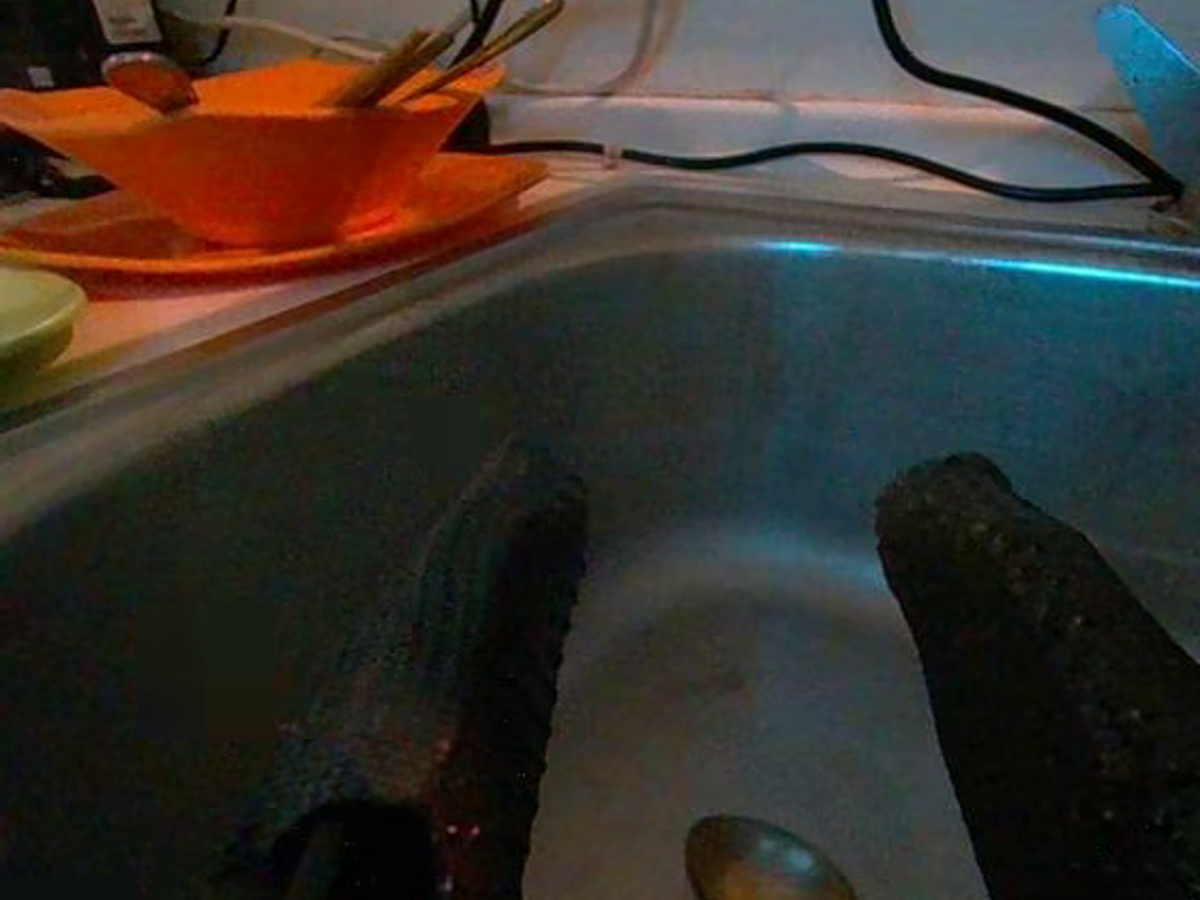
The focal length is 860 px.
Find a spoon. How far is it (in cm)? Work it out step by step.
Location: (770, 881)
Edge pixels: (691, 879), (847, 879)
Size in the image = 847 − 691 = 156 px
True size ≈ 5.3 cm
Distance from the camera = focal length × true size ÷ size in the image = 860 × 5.3 ÷ 156 = 29.2 cm
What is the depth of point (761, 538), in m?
0.395
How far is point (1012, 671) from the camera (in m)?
0.074
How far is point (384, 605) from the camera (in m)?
0.072
